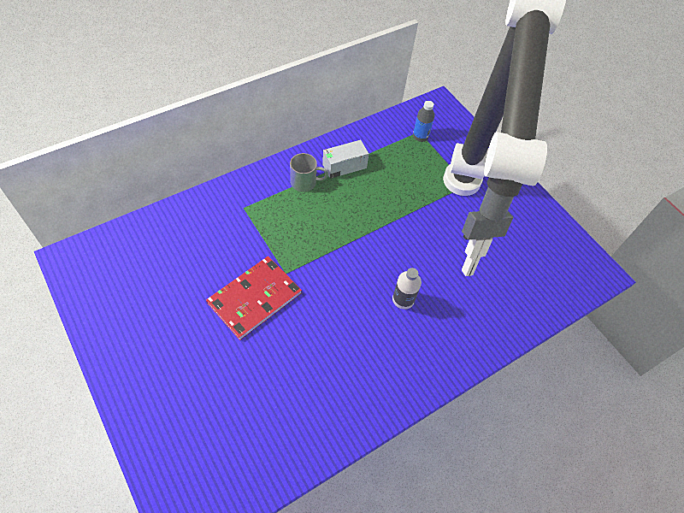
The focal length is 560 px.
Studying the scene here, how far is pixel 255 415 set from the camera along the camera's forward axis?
1.393 metres

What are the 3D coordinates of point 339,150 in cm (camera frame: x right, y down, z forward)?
(-0.7, -33.4, 177.4)

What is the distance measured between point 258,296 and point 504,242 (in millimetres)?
759

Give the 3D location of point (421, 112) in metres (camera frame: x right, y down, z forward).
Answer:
(0.258, -0.465, 1.824)

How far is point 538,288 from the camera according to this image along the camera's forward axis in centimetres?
164.0

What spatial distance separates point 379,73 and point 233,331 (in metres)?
1.200

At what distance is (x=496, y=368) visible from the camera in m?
1.501

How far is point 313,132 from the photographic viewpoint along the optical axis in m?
2.221

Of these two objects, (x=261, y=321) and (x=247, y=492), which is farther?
(x=261, y=321)

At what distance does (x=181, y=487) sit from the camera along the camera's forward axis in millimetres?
1295

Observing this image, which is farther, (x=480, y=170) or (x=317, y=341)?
(x=480, y=170)

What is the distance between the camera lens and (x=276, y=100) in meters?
1.972

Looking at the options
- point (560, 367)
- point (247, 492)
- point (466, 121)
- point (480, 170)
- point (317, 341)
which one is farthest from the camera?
point (560, 367)

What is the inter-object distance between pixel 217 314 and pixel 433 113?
0.933 m

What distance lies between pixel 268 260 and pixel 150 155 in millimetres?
592

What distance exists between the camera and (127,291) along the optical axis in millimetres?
1547

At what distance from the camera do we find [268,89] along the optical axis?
1.909m
